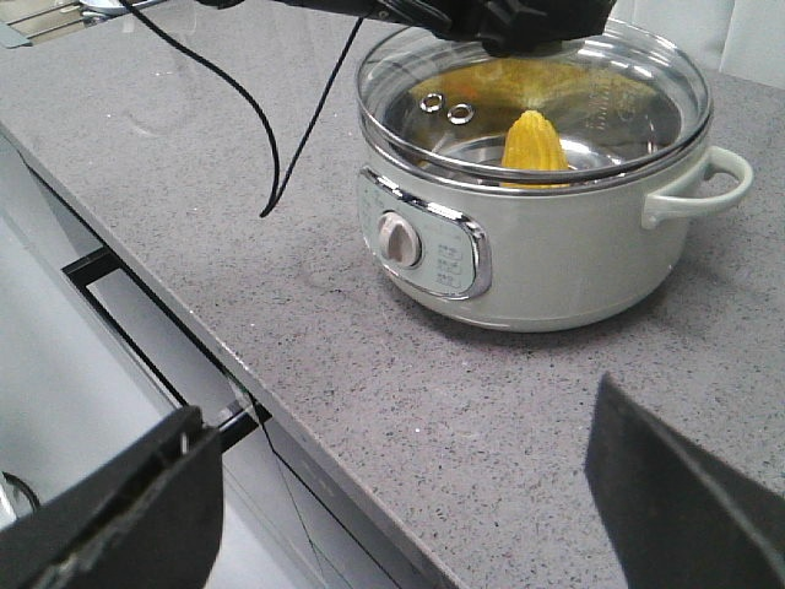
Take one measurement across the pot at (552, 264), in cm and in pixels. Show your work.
Real size: about 24.5 cm
Edges: (356, 185), (751, 167)
Apparent size = sqrt((751 - 356)^2 + (185 - 167)^2) = 395 px
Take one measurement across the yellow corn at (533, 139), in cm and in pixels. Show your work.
Real size: about 4.4 cm
Edges: (505, 138), (560, 141)
Apparent size = sqrt((560 - 505)^2 + (141 - 138)^2) = 55 px
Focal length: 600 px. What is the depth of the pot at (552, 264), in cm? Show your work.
Distance = focal length * real size / apparent size = 600 * 24.5 / 395 = 37.2 cm
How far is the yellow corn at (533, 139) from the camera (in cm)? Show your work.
Distance = focal length * real size / apparent size = 600 * 4.4 / 55 = 48.0 cm
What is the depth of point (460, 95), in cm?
51.0
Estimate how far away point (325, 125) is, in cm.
70.2
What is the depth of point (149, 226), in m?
0.583
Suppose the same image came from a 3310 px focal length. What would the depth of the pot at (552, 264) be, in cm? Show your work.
Distance = focal length * real size / apparent size = 3310 * 24.5 / 395 = 205.3 cm
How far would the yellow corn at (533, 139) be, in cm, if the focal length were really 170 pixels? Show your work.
Distance = focal length * real size / apparent size = 170 * 4.4 / 55 = 13.6 cm
